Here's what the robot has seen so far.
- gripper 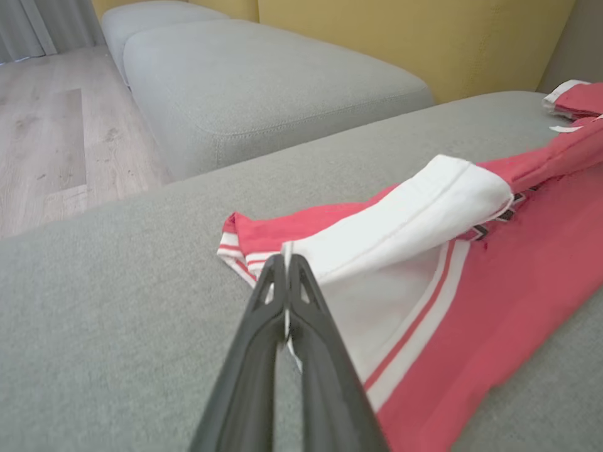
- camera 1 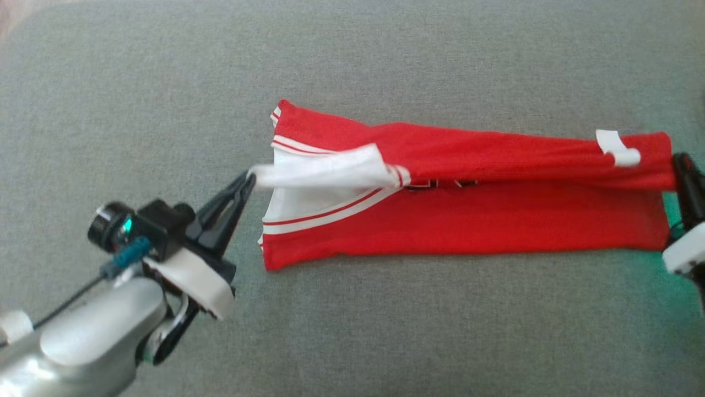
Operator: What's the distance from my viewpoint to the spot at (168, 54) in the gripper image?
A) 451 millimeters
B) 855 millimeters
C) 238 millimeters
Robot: B) 855 millimeters
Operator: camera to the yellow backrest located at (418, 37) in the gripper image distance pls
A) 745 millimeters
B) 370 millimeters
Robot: A) 745 millimeters
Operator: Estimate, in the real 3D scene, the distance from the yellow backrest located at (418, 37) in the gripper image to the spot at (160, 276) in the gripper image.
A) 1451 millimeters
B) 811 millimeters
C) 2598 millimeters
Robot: B) 811 millimeters
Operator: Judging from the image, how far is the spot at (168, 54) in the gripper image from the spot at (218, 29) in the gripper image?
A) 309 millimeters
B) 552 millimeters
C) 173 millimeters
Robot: A) 309 millimeters
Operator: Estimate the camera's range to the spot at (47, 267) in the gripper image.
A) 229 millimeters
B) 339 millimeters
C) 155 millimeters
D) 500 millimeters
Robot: A) 229 millimeters
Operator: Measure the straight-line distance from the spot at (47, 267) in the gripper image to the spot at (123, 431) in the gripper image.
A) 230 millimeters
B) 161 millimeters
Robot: B) 161 millimeters
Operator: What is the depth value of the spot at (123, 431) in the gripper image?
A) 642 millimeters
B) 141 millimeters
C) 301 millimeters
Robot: B) 141 millimeters
